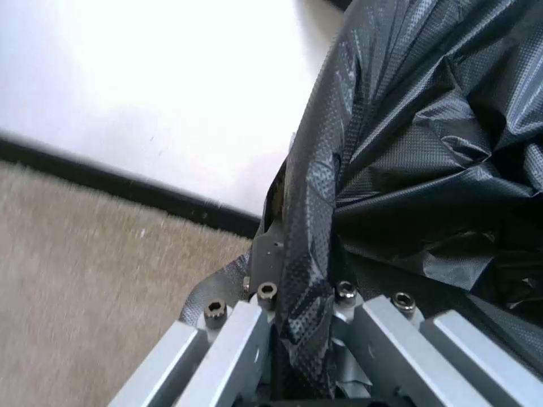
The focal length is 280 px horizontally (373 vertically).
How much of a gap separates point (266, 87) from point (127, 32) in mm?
211

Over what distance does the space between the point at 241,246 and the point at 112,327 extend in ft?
0.88

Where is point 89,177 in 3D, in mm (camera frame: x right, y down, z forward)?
(-350, -41, 522)

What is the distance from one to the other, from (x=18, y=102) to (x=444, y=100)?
59.2 centimetres

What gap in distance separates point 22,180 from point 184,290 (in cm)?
33.9

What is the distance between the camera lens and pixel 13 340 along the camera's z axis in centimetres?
38.2

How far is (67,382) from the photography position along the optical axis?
0.38 metres

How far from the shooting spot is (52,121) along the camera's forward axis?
46.2cm

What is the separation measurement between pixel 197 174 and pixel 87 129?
0.636ft

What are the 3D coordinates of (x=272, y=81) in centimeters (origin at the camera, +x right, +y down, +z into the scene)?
(0.2, -15.1, 44.1)

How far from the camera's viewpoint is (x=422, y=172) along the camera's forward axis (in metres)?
0.16

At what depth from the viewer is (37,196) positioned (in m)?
0.50

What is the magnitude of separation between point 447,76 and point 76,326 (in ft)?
1.70

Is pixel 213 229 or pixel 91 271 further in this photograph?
pixel 213 229

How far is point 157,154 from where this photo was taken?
0.51m

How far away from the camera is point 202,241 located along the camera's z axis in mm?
581

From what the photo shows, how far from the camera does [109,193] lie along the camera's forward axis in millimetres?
541

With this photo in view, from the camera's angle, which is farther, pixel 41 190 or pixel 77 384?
pixel 41 190

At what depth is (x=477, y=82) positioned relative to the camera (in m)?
0.16

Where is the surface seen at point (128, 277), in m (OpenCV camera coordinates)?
(-0.254, 0.095, 0.486)
